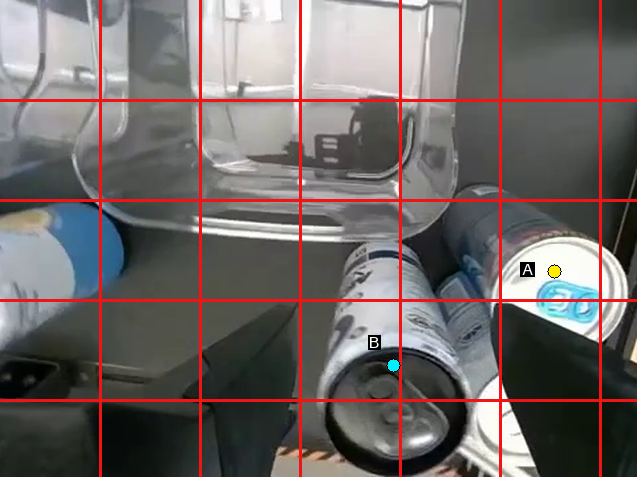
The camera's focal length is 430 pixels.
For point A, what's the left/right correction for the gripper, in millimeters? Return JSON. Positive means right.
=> {"right_mm": 68}
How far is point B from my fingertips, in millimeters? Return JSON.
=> {"estimate_mm": 57}
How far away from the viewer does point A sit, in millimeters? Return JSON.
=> {"estimate_mm": 170}
